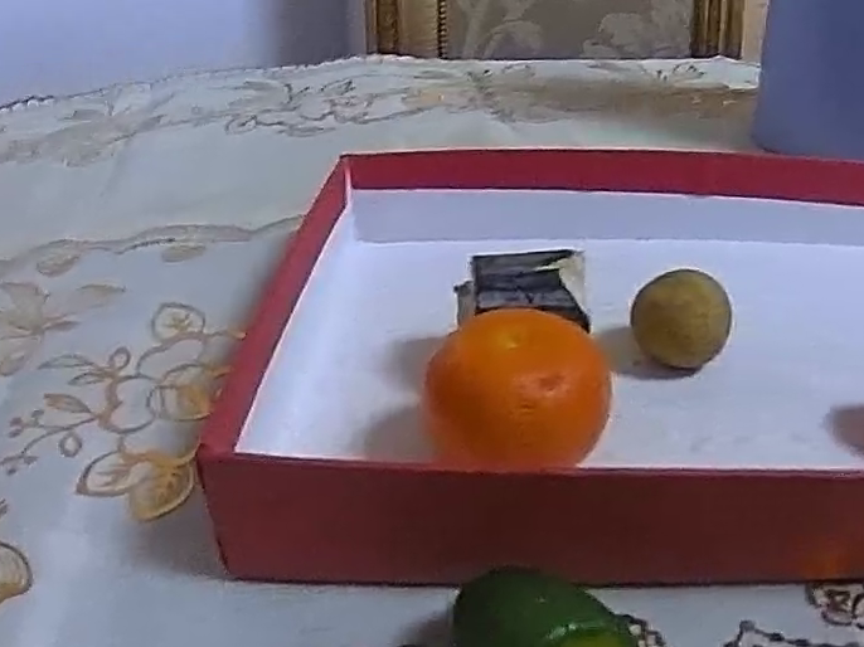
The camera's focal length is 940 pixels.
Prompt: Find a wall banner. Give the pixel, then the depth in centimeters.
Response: I can't spot any wall banner.

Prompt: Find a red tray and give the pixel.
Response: (768, 524)

